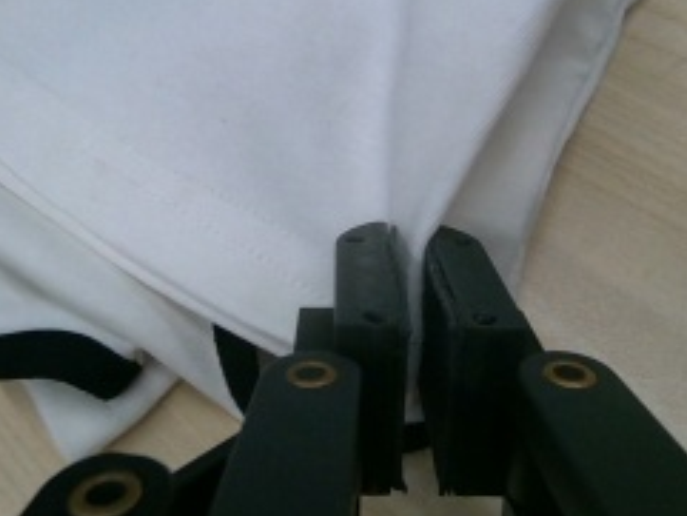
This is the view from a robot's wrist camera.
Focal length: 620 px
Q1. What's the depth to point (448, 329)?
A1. roughly 7.7cm

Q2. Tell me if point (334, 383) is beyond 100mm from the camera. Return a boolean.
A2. false

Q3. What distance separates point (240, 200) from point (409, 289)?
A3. roughly 3.9cm

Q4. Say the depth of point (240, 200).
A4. roughly 11.7cm

